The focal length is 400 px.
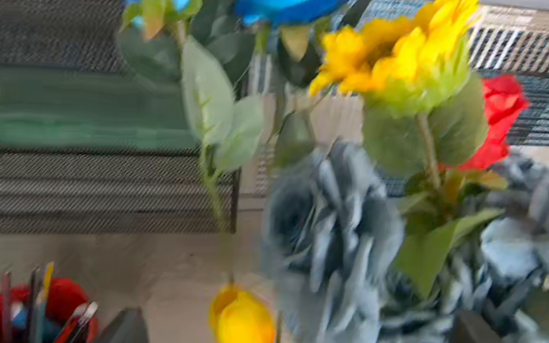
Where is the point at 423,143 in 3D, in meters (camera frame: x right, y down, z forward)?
(0.082, -0.015, 0.214)

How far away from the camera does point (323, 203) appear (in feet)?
0.63

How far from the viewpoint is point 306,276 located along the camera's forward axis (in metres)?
0.19

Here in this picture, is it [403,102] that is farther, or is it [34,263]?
[34,263]

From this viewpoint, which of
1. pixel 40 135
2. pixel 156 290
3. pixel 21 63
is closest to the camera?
pixel 40 135

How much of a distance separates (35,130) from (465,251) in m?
0.34

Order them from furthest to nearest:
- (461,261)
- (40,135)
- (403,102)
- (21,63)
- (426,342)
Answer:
(21,63), (40,135), (461,261), (426,342), (403,102)

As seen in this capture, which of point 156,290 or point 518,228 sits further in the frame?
point 156,290

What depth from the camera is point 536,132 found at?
2.082 ft

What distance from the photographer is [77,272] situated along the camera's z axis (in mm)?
575

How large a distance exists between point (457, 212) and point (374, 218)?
0.07 metres

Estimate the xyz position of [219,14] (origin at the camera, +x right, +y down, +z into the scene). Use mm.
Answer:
(-31, -86, 224)

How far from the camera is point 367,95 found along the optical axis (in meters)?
0.17

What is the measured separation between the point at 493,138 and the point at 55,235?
579 mm

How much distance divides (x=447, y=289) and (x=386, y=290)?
32 millimetres

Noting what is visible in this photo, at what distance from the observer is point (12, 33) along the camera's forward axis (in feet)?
1.43

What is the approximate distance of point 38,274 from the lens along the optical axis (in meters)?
0.40

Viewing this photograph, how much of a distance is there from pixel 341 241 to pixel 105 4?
0.36 meters

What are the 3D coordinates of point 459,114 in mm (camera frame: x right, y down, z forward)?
(103, -30, 212)

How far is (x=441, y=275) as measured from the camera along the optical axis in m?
0.22

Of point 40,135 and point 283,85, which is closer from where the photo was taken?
point 283,85

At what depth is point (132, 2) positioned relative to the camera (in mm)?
214

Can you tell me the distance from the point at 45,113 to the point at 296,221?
27.7 cm
